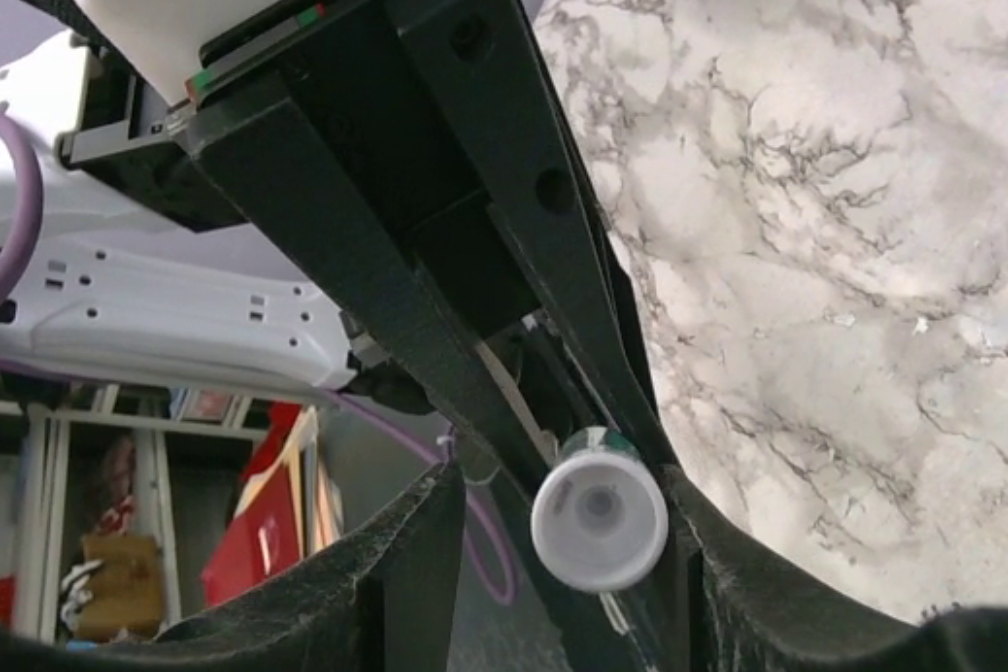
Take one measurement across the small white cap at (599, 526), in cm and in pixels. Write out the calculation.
Actual size ~ 2.3 cm
Edges: (599, 451), (599, 591)
Apparent size = 591 - 451 = 140 px
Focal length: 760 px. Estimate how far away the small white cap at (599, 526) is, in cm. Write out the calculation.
Depth = focal length * actual size / apparent size = 760 * 2.3 / 140 = 12.5 cm
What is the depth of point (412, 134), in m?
0.149
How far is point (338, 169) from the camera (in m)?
0.139
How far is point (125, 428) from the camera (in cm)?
259.9
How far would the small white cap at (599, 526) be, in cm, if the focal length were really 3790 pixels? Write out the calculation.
Depth = focal length * actual size / apparent size = 3790 * 2.3 / 140 = 62.3 cm
